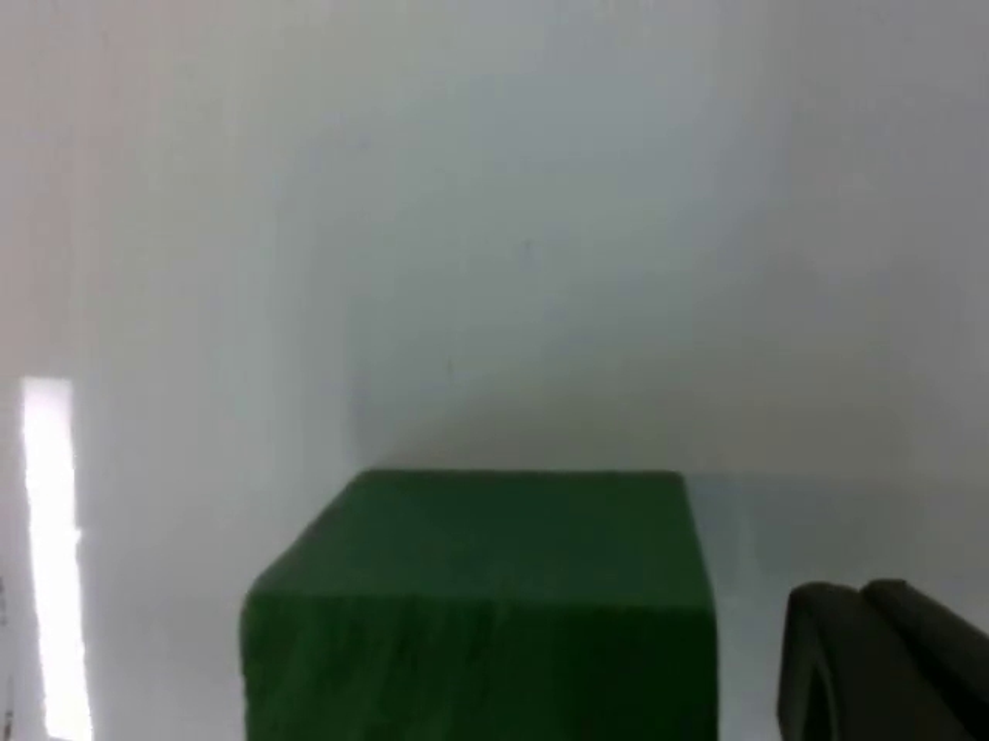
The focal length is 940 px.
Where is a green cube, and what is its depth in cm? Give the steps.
Pixel: (481, 610)
Edge pixels: (243, 605), (713, 605)
Span in the image = 713 − 243 = 470 px
Actual span ≈ 4.8 cm
Distance = focal length × actual span ÷ span in the image = 940 × 4.8 ÷ 470 = 9.6 cm
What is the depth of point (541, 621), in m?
0.093
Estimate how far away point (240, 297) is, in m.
0.146
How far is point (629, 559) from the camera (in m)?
0.105
